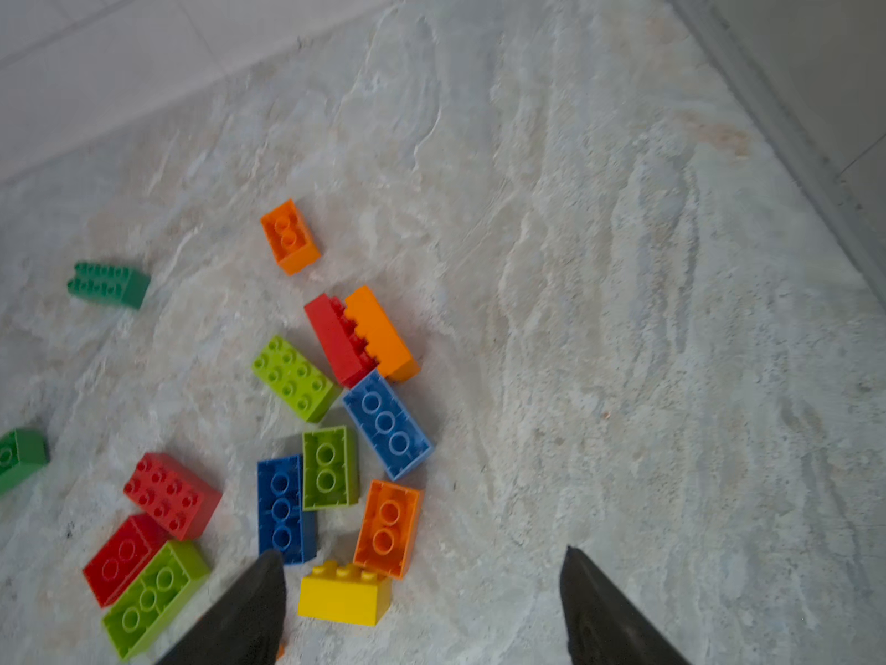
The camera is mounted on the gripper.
**If someone slid the studs-up lime brick near x=284, y=370 over to the orange brick near x=284, y=225, would it travel up or down in the frame?
1. down
2. up**
2

**Estimate the width of the studs-up lime brick near x=284, y=370: is it below 0.68 inches?
1. Yes
2. No**
2

**Image-space vertical direction of the blue brick near x=402, y=446 relative to the orange brick near x=284, y=225: up or down?
1. down
2. up**
1

**I'm curious, is the blue brick near x=402, y=446 wider than 0.79 inches?
1. Yes
2. No**
1

**Is the orange brick near x=284, y=225 too wide to fit in the gripper, which opens to 3 inches?
1. No
2. Yes**
1

